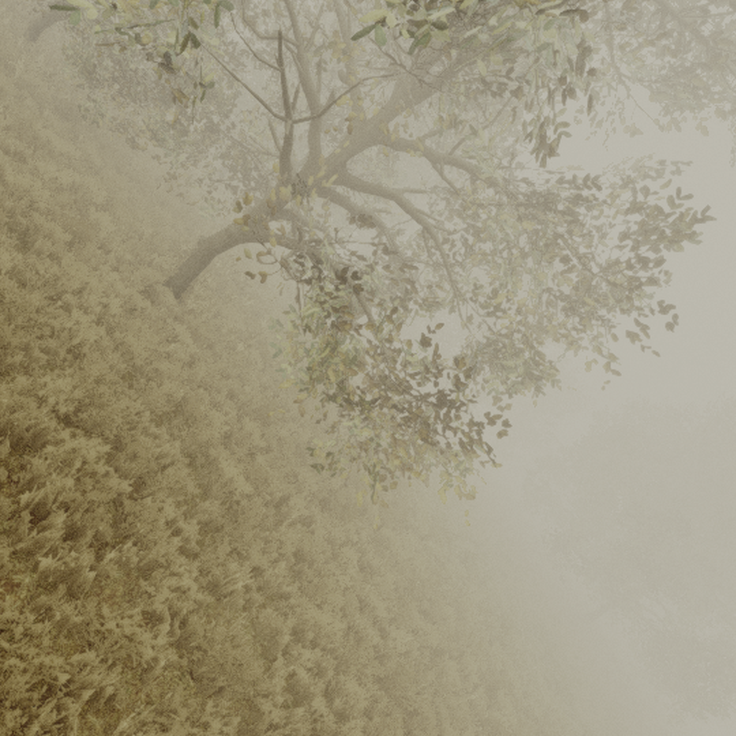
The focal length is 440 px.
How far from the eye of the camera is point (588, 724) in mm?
13759

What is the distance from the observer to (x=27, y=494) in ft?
12.7

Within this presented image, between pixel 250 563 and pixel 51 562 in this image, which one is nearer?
pixel 51 562

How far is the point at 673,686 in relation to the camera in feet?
71.5

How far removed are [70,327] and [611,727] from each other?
2054 centimetres

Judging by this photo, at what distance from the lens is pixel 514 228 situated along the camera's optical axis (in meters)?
7.00

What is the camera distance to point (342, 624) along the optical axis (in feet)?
20.4

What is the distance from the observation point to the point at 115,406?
17.0 feet

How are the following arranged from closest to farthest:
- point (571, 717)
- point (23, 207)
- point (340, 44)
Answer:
1. point (340, 44)
2. point (23, 207)
3. point (571, 717)

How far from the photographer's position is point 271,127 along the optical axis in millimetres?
7264

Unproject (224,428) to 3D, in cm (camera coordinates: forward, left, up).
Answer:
(693, 235, -98)

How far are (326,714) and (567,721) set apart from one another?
10117 millimetres

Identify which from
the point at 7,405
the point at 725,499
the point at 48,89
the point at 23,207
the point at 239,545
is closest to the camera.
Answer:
the point at 7,405

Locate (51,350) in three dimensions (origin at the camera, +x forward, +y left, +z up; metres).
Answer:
(5.52, 4.19, 0.23)

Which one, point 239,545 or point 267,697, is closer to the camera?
point 267,697

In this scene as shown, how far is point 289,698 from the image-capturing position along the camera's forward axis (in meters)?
4.97

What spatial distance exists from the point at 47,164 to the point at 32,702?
8667mm

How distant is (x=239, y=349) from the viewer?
9.75m

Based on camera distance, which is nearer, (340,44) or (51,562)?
(51,562)

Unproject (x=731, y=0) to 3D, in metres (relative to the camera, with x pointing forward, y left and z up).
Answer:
(7.35, -5.73, 5.83)

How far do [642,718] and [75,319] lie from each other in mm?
30561

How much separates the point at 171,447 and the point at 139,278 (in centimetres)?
390

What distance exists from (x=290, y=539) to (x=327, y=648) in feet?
5.12
